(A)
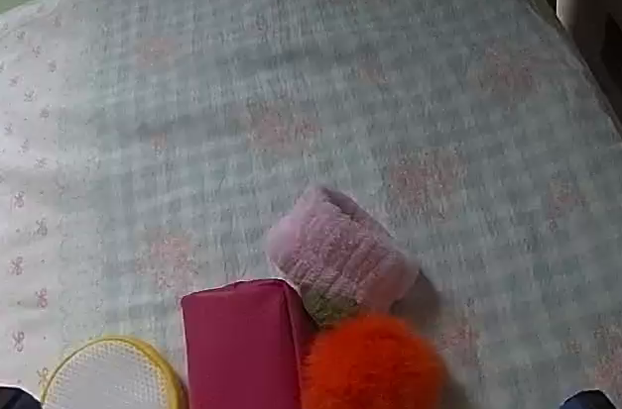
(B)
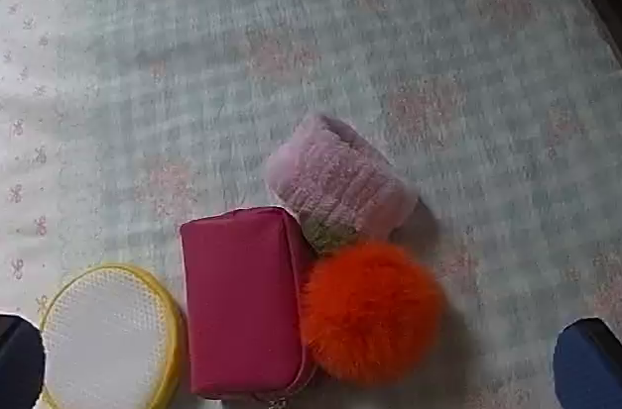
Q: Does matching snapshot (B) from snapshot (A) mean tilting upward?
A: No
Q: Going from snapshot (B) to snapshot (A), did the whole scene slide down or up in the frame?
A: Down
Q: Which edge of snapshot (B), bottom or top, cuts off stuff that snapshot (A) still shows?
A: Top
